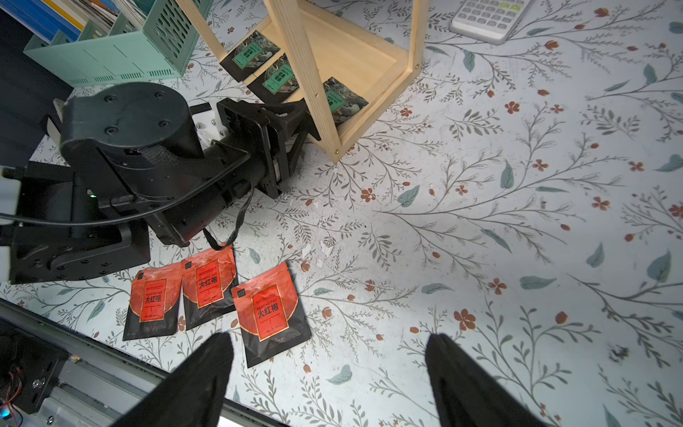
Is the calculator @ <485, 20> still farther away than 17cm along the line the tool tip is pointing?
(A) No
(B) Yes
(B)
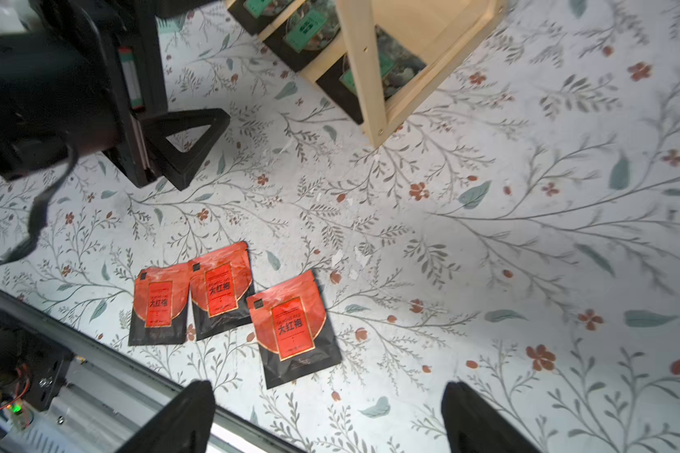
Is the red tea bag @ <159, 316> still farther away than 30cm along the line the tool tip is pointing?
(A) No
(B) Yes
(A)
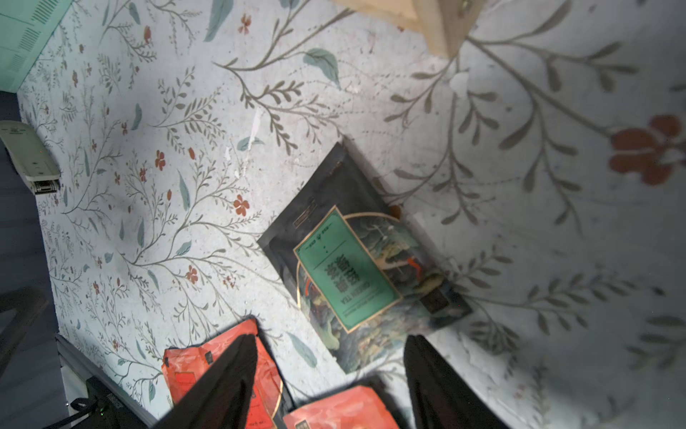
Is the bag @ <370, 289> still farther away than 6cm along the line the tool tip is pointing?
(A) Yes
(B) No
(B)
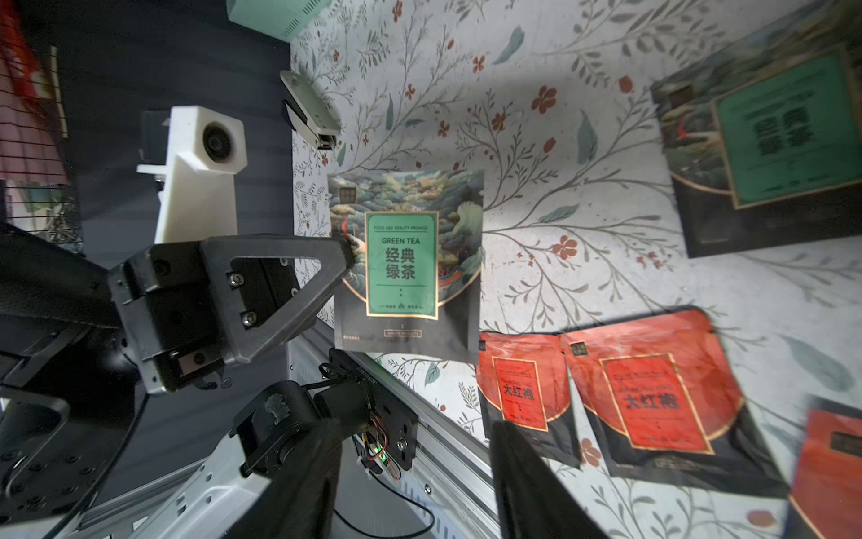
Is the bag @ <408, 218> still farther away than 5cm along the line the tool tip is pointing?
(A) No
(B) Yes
(B)
